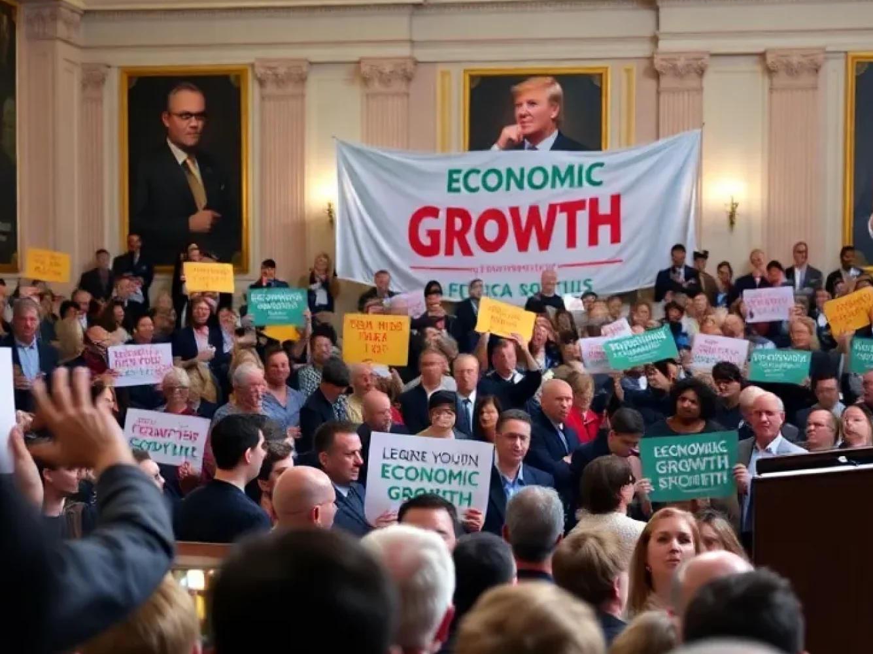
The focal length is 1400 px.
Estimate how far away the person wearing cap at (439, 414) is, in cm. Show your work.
Endpoints: (417, 434), (464, 434)
Physical span ≈ 25.9 cm
Span in the image = 464 - 417 = 47 px
Distance = focal length × physical span / span in the image = 1400 × 25.9 / 47 = 771.5 cm
